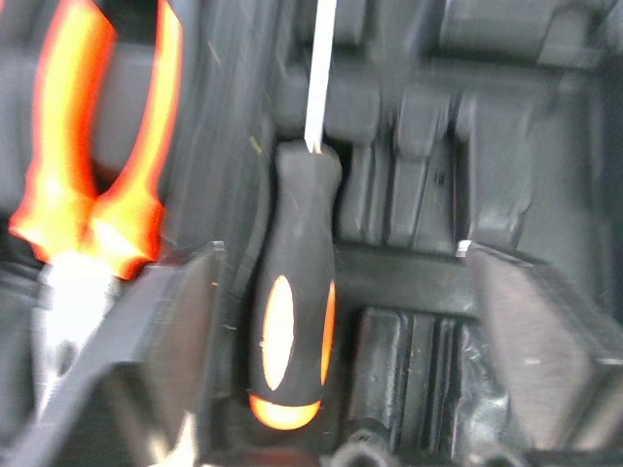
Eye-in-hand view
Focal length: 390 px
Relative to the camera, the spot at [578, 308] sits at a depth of 0.069 m.
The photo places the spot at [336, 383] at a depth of 0.115 m.
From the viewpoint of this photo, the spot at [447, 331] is 0.115 m away.
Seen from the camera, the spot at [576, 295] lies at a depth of 0.072 m.
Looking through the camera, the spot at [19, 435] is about 0.109 m away.
